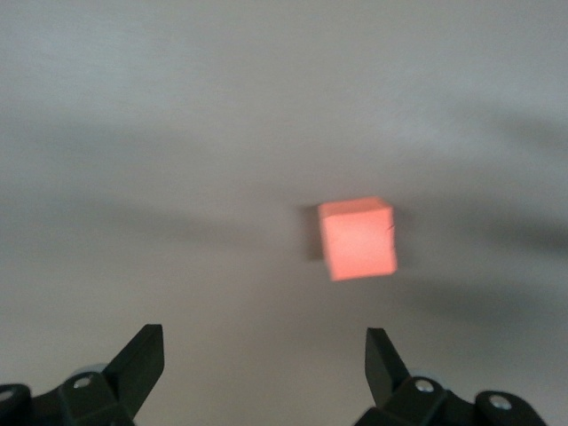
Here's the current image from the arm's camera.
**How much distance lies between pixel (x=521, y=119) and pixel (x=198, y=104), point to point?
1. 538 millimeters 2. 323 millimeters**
2. 323 millimeters

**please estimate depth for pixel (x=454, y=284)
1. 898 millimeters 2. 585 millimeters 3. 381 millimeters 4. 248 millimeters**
3. 381 millimeters

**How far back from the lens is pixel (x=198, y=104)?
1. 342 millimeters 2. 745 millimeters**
1. 342 millimeters

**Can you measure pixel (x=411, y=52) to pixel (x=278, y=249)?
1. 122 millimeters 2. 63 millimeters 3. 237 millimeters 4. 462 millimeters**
3. 237 millimeters

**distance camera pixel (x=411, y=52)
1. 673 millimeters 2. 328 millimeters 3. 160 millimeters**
2. 328 millimeters

